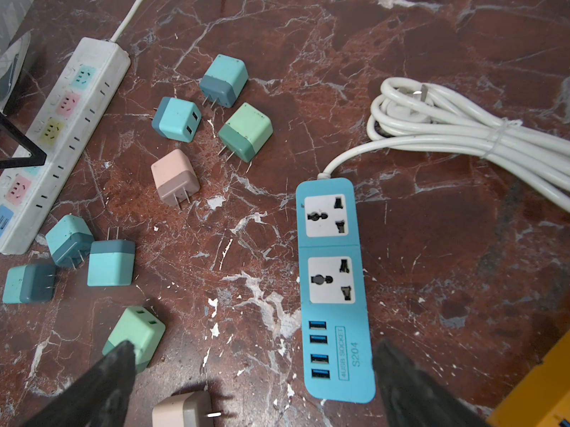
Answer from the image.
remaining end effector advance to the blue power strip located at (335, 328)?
6.6 centimeters
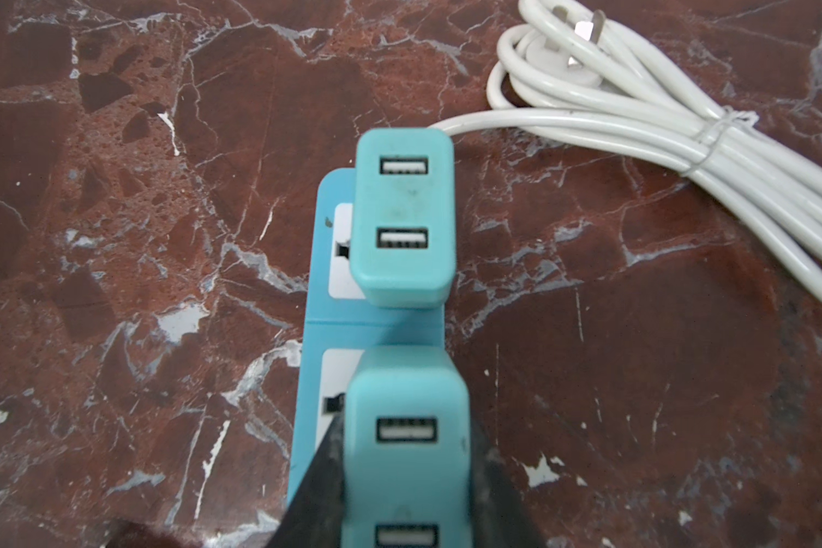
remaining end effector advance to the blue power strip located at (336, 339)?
2.4 centimeters
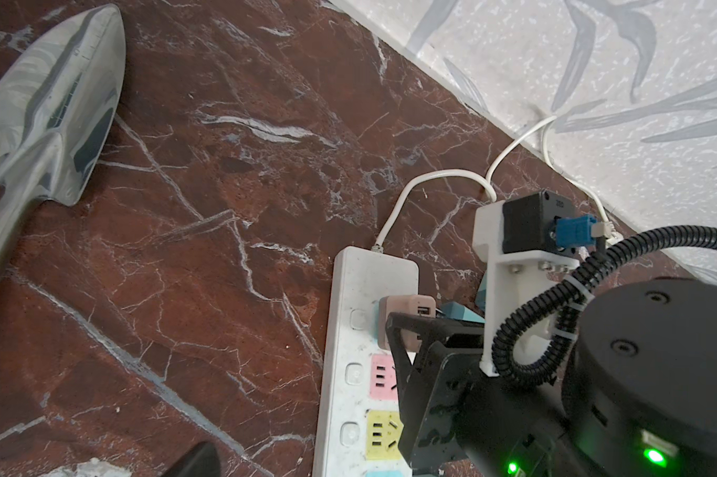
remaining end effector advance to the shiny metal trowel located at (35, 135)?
19.0 centimeters
